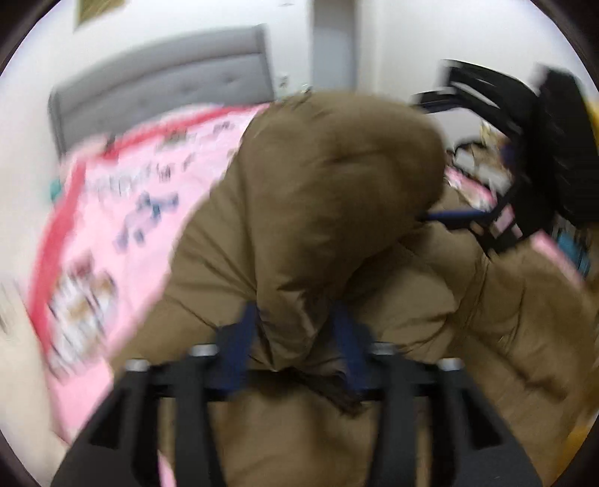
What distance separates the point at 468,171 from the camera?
1283 millimetres

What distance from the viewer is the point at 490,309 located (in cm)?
19.4

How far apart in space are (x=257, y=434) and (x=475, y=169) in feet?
6.101

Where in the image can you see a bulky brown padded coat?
(330, 180)

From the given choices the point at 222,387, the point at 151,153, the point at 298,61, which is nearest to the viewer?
the point at 222,387

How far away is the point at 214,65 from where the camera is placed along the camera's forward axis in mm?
1050

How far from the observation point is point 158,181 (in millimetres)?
509

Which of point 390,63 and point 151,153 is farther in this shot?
point 390,63

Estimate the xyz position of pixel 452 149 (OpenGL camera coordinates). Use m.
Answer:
(1.495, 0.992, -1.699)

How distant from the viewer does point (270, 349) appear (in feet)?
0.391

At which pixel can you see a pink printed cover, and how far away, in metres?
[124,195], 0.477 metres

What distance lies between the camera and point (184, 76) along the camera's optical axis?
98.6 cm

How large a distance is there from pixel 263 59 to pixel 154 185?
138.1cm

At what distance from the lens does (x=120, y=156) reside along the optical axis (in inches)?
28.50

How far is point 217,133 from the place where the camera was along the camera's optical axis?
762 mm

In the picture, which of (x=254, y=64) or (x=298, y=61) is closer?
(x=254, y=64)

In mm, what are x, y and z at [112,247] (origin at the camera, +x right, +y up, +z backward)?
(-344, 10, -328)

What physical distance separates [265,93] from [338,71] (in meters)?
2.054

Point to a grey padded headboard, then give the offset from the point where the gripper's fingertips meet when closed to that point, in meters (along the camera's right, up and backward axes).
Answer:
[168, 86], offset (-0.783, 1.040, -0.835)

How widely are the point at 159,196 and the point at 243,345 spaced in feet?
1.618
